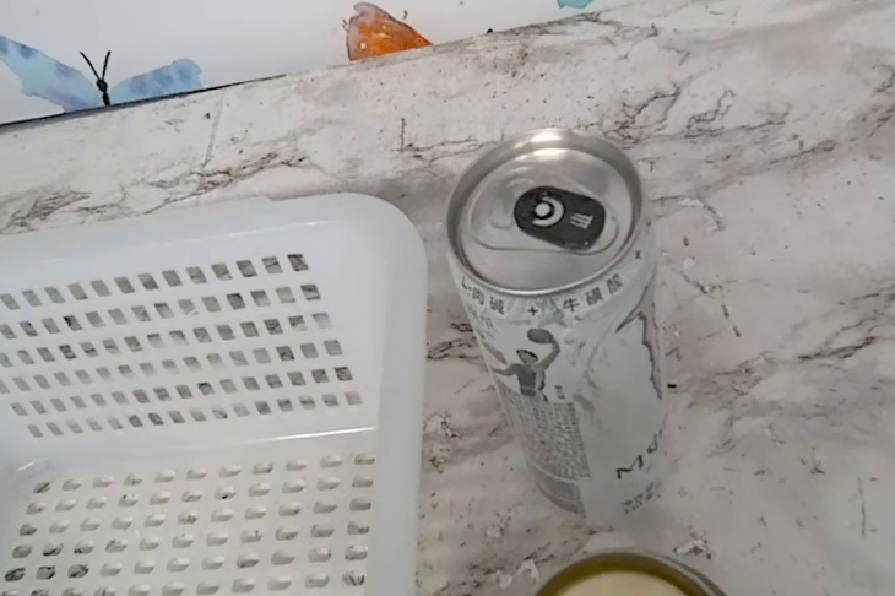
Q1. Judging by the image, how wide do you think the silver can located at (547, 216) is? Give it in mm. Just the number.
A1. 48

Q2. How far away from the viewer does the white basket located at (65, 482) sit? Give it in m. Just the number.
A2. 0.380

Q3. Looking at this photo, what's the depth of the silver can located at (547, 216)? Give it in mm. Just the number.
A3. 219

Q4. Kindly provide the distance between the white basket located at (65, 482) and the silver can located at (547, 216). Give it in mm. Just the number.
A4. 279

